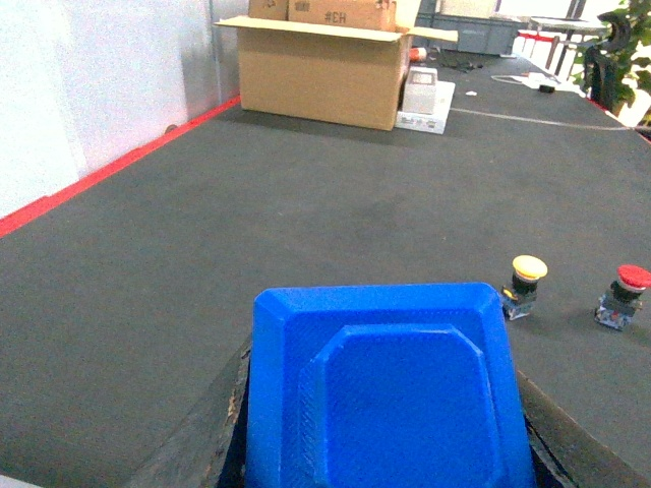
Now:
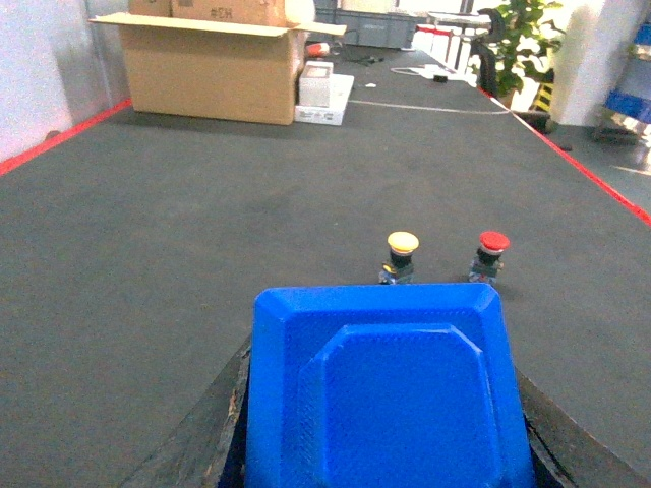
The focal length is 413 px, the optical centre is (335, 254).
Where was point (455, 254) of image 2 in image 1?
[578, 284]
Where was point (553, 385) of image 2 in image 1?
out of view
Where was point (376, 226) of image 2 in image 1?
[488, 244]
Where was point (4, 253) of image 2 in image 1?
[133, 238]
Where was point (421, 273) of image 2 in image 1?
[542, 302]
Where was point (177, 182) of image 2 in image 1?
[284, 182]
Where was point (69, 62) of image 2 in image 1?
[189, 62]
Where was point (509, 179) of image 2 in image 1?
[634, 204]
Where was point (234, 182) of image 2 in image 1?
[339, 186]
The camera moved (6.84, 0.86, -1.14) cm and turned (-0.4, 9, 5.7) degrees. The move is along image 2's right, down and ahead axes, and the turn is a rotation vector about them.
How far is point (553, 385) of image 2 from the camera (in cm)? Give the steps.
Match in image 1: out of view, so can't triangulate
Depth ≈ 45.3 cm
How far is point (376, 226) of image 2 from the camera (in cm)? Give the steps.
Match in image 1: (488, 244)
Lens distortion: small
With the camera's turn undone = (488, 244) rotated by (0.4, -9, -5.7) degrees = (416, 230)
Shift in x = 416 - 376 = 40 px
Pixels from centre = 416 - 335 = 81 px
Depth = (focal length * move right - pixels from centre * move ahead) / shift = (413 * 6.84 - 81 * (-1.14)) / 40 = (2824.92 - (-92.34)) / 40 = 2917.26 / 40 = 72.9 cm
